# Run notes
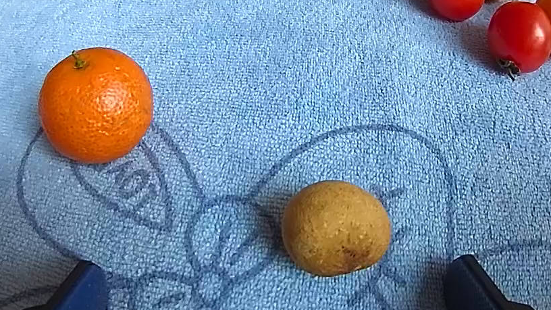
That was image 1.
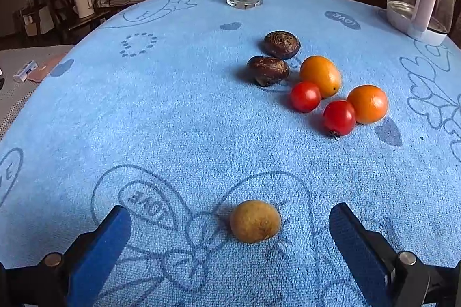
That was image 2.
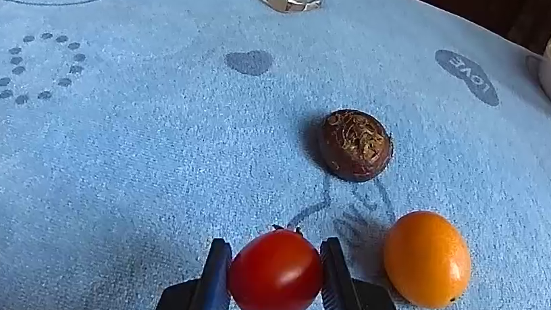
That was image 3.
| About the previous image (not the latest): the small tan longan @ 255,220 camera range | 12 cm |
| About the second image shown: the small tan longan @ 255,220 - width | 3 cm |
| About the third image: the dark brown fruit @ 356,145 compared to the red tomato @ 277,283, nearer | The red tomato |
